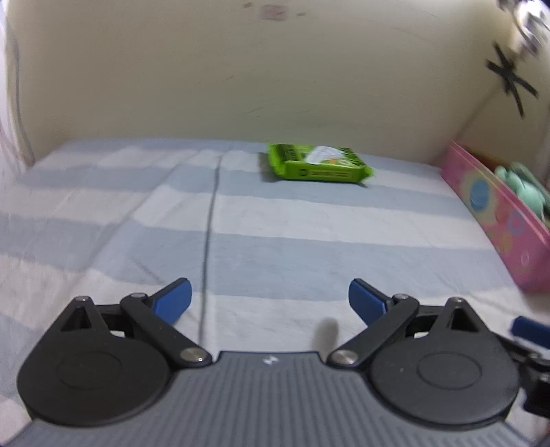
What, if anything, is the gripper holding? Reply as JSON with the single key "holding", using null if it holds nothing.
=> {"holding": null}
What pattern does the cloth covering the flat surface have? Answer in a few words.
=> Wide grey and white stripes
How far off is the green wipes pack near (x=317, y=167) from whoever took this picture, in inches? Return JSON.
=> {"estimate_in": 11.4}
From the camera, how far is the spot at pixel (x=449, y=181), in inches? Return JSON.
=> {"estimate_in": 14.2}
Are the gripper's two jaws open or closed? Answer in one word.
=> Open
Tell me: the cream wall near (x=240, y=86) or the striped sheet near (x=275, y=240), which is nearer the camera? Return JSON.
=> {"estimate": "striped sheet"}
